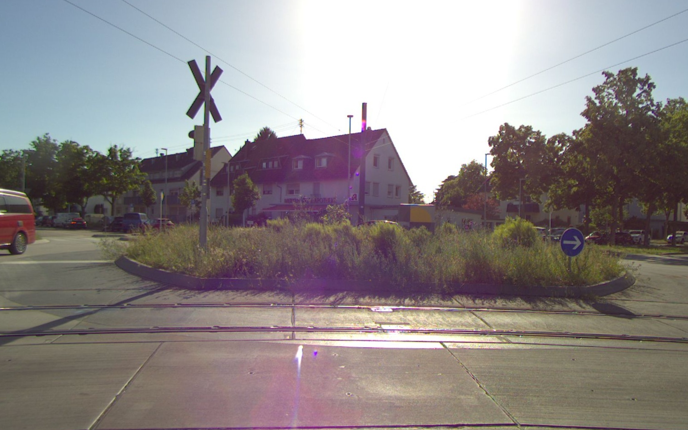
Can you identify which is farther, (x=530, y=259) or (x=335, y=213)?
(x=335, y=213)

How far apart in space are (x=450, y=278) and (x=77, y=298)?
660 cm

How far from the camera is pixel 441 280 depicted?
8826 millimetres

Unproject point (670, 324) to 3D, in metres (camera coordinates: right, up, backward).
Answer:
(4.63, -1.49, -6.38)

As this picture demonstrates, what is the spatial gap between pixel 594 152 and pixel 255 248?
32947 millimetres

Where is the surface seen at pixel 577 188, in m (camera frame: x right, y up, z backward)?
(27.10, 2.88, -52.49)

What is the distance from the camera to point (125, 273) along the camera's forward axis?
9.10 metres

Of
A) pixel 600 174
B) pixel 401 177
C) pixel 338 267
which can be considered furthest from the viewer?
pixel 401 177

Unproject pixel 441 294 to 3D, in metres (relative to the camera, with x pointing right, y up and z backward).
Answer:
(1.73, -1.35, -7.90)

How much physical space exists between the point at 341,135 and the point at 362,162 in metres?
13.8

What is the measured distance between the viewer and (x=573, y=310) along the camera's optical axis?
6.98m

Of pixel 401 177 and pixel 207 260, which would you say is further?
pixel 401 177

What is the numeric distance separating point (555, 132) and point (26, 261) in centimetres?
3665

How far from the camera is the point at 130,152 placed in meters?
60.2

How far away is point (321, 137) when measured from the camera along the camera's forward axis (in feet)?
172

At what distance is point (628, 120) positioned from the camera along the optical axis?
35262mm

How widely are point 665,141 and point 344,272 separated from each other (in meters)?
34.8

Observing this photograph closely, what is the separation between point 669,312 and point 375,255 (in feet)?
16.9

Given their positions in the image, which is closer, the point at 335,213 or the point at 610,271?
the point at 610,271

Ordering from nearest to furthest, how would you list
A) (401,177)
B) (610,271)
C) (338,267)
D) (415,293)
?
1. (415,293)
2. (338,267)
3. (610,271)
4. (401,177)

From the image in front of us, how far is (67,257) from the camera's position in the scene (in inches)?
440

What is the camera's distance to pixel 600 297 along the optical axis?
823cm

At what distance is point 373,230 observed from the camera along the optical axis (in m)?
10.7
